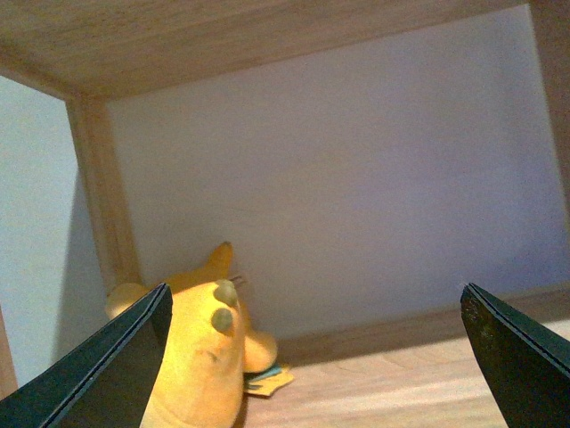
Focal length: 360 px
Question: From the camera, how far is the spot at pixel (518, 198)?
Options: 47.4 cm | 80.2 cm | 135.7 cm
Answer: 47.4 cm

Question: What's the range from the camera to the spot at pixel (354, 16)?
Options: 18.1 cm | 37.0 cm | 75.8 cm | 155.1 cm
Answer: 37.0 cm

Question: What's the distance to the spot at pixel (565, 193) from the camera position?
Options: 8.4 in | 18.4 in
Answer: 18.4 in

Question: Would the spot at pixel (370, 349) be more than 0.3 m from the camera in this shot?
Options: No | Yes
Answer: Yes

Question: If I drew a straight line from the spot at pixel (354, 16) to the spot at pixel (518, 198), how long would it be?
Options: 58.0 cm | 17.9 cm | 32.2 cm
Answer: 32.2 cm

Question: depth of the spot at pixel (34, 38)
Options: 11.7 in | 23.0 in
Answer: 11.7 in

